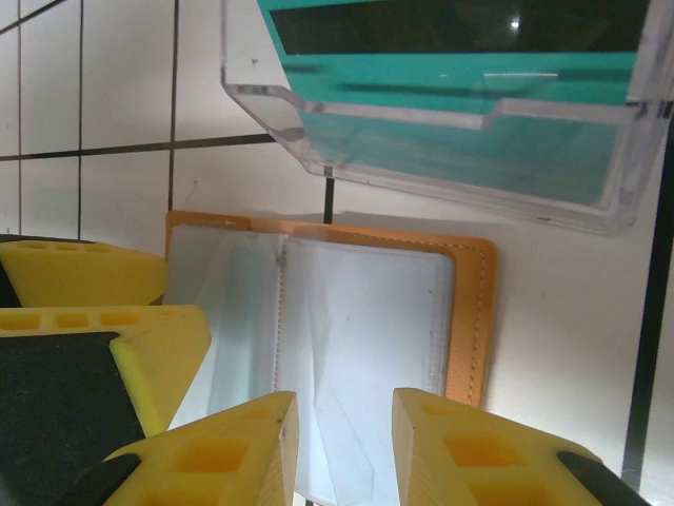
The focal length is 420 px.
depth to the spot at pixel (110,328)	4 in
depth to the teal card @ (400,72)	4 in
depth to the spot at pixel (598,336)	4 in
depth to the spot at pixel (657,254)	4 in
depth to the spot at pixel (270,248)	6 in
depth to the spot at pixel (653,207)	4 in
